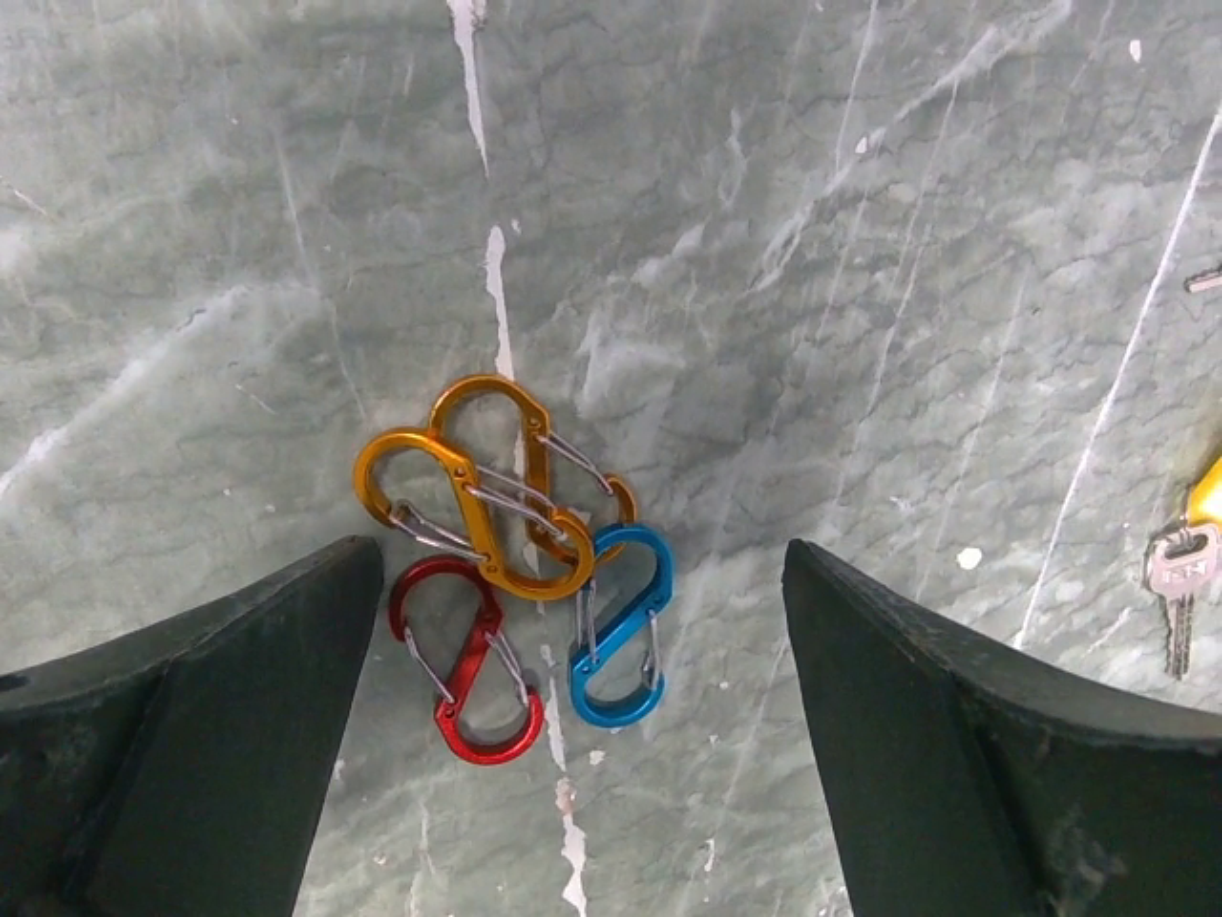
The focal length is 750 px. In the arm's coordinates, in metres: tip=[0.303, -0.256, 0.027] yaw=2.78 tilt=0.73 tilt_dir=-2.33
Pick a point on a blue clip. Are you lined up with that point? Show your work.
Blue clip: at (619, 629)
Spot straight below the gripper: (600, 542)
Gap right in the image ≈ 0.006 m
Gap up in the image ≈ -0.021 m
Image right, in the arm's axes = (cos(yaw), sin(yaw)) = (cos(2.78), sin(2.78)) = (-0.935, 0.354)
Image up, in the arm's axes = (-sin(yaw), cos(yaw)) = (-0.354, -0.935)
Move = gap right × image right + gap up × image up = 0.006 × (-0.935, 0.354) + (-0.021) × (-0.354, -0.935) = (0.002, 0.022) m
New position = tip + move = (0.303, -0.256) + (0.002, 0.022) = (0.305, -0.234) m
Distance to move = √(0.002² + 0.022²) = 0.022 m
Lined up (within 0.02 m)? 0.022 ≥ 0.02, so no
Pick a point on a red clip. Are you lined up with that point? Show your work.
Red clip: at (466, 658)
Spot straight below the gripper: (600, 542)
Gap right in the image ≈ -0.028 m
Gap up in the image ≈ -0.024 m
Image right, in the arm's axes = (cos(yaw), sin(yaw)) = (cos(2.78), sin(2.78)) = (-0.935, 0.354)
Image up, in the arm's axes = (-sin(yaw), cos(yaw)) = (-0.354, -0.935)
Move = gap right × image right + gap up × image up = -0.028 × (-0.935, 0.354) + (-0.024) × (-0.354, -0.935) = (0.035, 0.013) m
New position = tip + move = (0.303, -0.256) + (0.035, 0.013) = (0.338, -0.243) m
Distance to move = √(0.035² + 0.013²) = 0.037 m
Lined up (within 0.02 m)? 0.037 ≥ 0.02, so no
